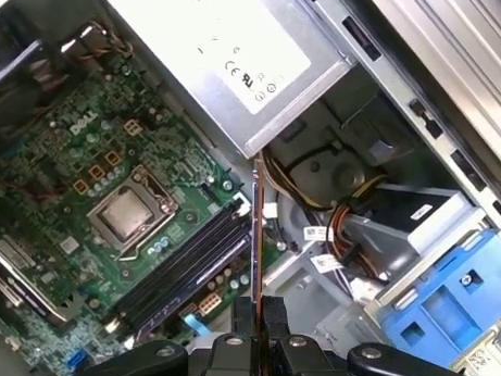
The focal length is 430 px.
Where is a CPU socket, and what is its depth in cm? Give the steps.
Pixel: (134, 212)
Edge pixels: (103, 238), (161, 186)
Size in the image = √((161 - 103)² + (238 - 186)²) = 78 px
Actual size ≈ 6.8 cm
Depth = focal length × actual size / size in the image = 430 × 6.8 / 78 = 37.5 cm
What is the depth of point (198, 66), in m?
0.230
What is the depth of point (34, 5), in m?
0.240
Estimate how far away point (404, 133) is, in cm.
23.8
